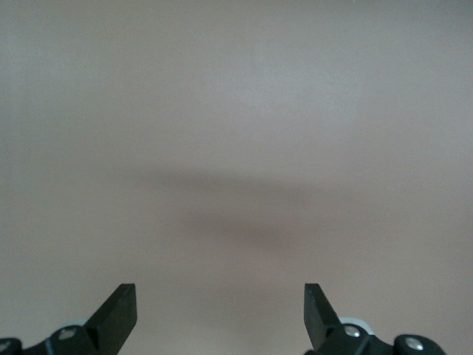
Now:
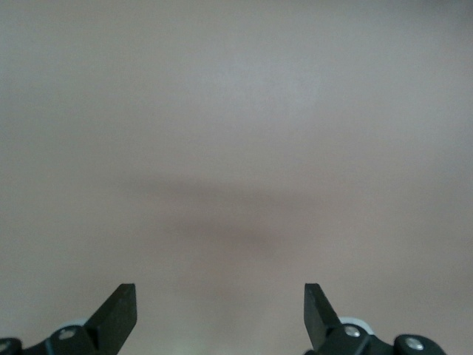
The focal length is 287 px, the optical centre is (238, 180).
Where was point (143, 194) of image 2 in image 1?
[162, 224]
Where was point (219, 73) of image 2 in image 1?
[244, 93]
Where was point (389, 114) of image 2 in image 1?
[441, 135]
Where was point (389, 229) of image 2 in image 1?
[439, 265]
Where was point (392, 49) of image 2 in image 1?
[445, 61]
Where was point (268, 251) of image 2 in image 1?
[299, 287]
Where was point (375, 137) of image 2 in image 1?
[423, 162]
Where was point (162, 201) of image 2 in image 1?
[183, 232]
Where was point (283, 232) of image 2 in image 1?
[316, 267]
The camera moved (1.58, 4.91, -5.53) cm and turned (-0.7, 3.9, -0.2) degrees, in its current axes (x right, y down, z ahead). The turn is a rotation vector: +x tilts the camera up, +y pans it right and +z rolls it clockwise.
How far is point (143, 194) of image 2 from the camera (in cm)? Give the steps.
Same point in image 1: (162, 224)
Lens distortion: small
With the camera's turn undone = (162, 224) rotated by (0.7, -3.9, 0.2) degrees = (141, 221)
Disparity in y = 221 - 194 = 27 px
Pixels from centre = 221 - 180 = 41 px
Depth = (focal length * move down - pixels from centre * move ahead) / disparity = (287 * 4.91 - 41 * (-5.53)) / 27 = (1409.17 - (-226.73)) / 27 = 1635.9 / 27 = 60.6 cm
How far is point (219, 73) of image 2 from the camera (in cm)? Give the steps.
Same point in image 1: (244, 93)
Lens distortion: small
With the camera's turn undone = (244, 93) rotated by (0.7, -3.9, 0.2) degrees = (225, 89)
Disparity in y = 89 - 73 = 16 px
Pixels from centre = 89 - 180 = -91 px
Depth = (focal length * move down - pixels from centre * move ahead) / disparity = (287 * 4.91 - (-91) * (-5.53)) / 16 = (1409.17 - 503.23) / 16 = 905.94 / 16 = 56.6 cm
